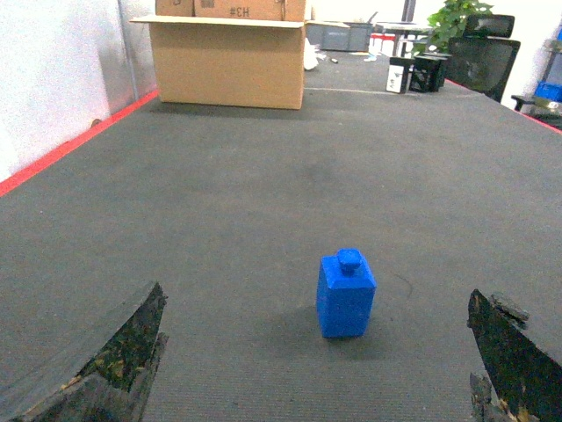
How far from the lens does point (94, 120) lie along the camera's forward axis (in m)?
0.923

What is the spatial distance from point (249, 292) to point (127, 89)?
96.5 centimetres

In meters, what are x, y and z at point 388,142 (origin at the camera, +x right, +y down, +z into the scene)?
(0.249, -0.196, 0.893)

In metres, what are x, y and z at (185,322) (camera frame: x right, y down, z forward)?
(-0.107, 0.105, 0.366)

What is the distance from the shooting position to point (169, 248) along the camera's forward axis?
1.553ft

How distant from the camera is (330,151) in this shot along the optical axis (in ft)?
2.680

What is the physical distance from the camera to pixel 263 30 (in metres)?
1.004

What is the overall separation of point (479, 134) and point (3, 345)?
43.05 inches

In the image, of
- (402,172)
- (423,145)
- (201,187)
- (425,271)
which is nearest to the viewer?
(425,271)

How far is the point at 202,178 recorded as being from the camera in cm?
66.6

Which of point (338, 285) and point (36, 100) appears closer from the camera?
point (338, 285)

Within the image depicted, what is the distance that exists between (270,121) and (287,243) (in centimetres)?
59.8

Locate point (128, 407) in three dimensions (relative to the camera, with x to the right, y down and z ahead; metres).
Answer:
(-0.035, 0.041, 0.077)

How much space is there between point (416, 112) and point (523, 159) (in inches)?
16.79

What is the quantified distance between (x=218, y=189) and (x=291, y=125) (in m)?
0.430

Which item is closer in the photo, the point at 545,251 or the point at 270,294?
the point at 270,294

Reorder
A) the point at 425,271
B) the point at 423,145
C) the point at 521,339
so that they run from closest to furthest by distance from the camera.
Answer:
the point at 521,339 → the point at 425,271 → the point at 423,145

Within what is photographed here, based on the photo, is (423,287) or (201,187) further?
(201,187)

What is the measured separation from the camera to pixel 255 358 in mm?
333

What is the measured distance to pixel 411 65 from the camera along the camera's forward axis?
4.858 ft

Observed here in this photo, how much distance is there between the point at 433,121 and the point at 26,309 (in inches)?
42.45

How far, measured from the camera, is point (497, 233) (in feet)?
1.769

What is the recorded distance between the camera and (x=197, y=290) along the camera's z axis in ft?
1.334
